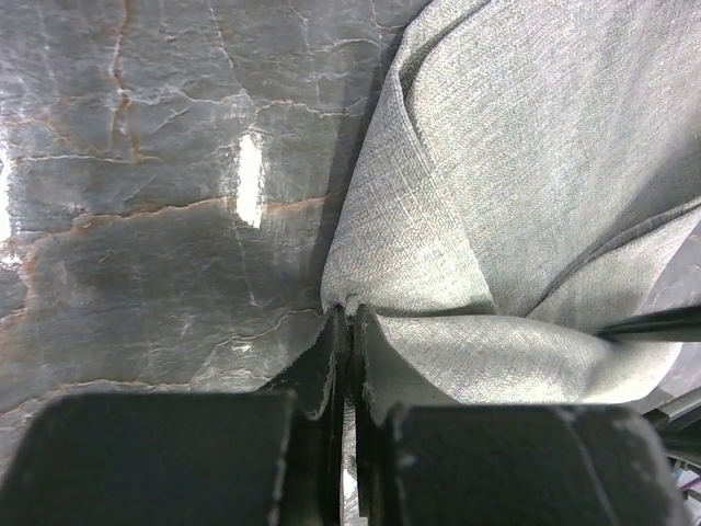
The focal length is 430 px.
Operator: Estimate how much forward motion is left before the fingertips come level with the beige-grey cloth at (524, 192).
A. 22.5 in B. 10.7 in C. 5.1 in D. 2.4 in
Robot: D
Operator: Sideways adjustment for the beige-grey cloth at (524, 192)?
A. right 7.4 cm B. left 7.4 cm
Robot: A
